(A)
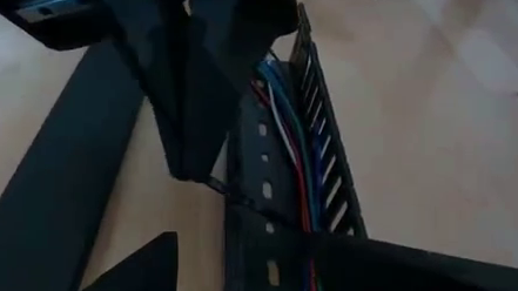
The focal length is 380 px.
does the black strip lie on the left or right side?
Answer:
Left.
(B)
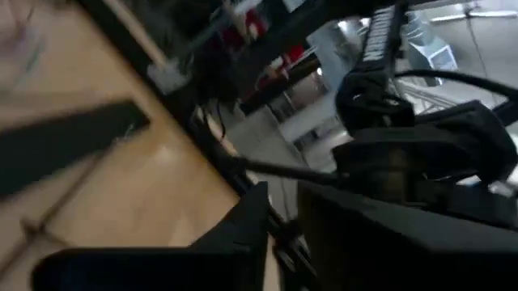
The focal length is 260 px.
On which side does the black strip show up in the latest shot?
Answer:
Left.
